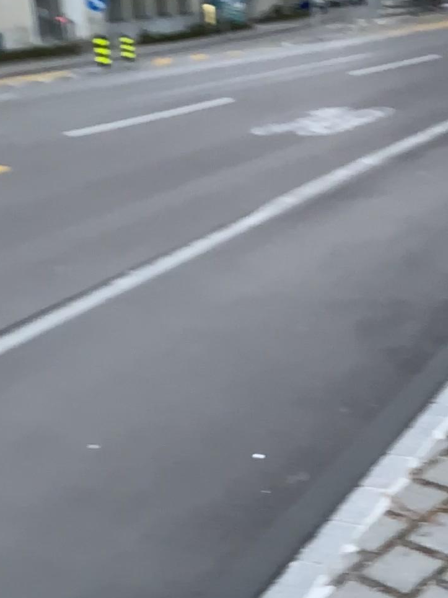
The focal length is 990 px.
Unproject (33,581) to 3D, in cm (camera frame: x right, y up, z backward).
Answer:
(-53, -78, -291)

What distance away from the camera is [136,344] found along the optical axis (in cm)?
473

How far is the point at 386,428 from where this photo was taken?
3.49 metres

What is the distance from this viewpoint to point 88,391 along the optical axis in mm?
4257

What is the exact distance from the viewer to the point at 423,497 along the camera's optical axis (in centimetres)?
301

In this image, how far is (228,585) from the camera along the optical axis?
274 centimetres

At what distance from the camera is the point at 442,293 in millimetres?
4705

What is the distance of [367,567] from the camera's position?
2.71m

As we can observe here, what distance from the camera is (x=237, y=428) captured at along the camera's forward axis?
367cm

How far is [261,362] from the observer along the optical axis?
4.24 metres
